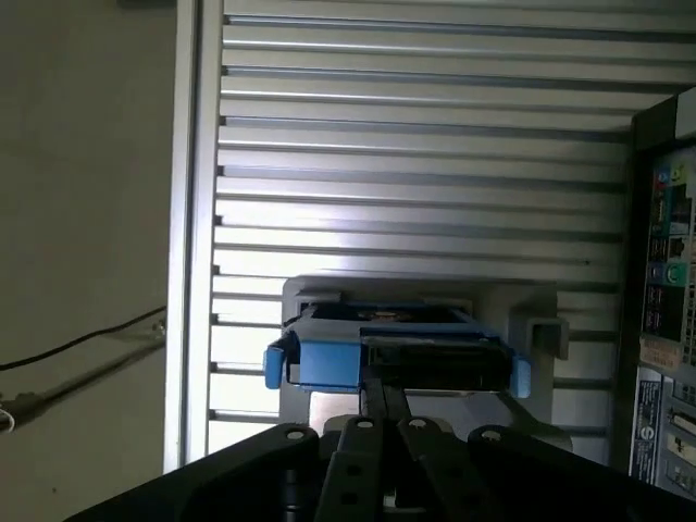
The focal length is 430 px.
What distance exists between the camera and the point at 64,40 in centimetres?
115.1

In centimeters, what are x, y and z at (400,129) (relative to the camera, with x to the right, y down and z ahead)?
(4.0, -10.6, 33.8)

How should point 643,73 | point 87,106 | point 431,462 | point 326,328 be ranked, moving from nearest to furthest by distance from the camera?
1. point 431,462
2. point 326,328
3. point 643,73
4. point 87,106

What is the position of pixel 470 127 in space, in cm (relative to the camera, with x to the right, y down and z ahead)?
(9.5, -10.8, 33.7)

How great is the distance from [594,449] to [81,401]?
127.1cm

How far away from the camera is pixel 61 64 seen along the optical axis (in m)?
1.15

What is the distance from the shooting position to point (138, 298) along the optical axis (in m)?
1.15

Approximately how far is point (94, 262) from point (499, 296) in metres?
1.16

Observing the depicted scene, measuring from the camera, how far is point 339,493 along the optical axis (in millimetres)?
77

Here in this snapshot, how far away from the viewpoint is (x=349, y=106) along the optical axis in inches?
13.34

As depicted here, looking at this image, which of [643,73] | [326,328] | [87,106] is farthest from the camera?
[87,106]

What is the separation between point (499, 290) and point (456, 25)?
21.3cm

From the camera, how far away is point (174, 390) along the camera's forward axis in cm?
34.7

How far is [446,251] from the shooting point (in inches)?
13.38

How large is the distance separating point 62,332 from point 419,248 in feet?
3.92

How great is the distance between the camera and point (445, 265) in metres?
0.34

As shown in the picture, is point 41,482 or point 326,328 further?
point 41,482

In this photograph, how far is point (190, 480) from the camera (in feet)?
0.27

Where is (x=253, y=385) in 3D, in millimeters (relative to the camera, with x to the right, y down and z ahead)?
(-79, 100, 347)

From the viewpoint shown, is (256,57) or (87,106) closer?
(256,57)

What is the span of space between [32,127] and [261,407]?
4.067 ft

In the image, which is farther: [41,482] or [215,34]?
[41,482]

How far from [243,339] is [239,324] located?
0.01 metres
